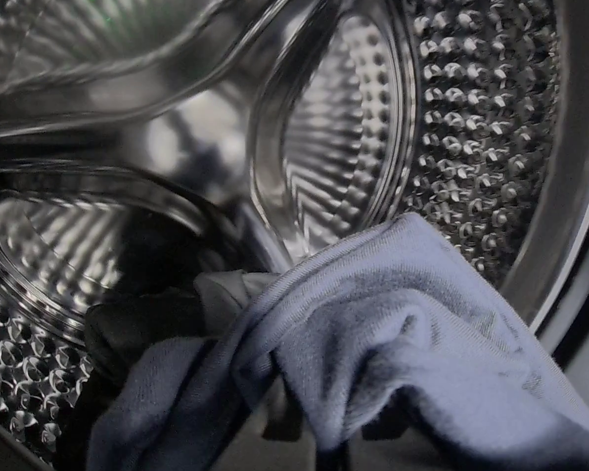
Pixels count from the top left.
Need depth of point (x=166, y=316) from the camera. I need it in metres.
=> 0.166 metres
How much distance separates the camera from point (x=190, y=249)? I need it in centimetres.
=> 24.2 centimetres
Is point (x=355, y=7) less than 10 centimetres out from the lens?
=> no
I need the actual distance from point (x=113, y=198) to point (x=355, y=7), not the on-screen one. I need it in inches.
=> 11.3 inches
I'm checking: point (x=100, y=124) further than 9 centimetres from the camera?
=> yes
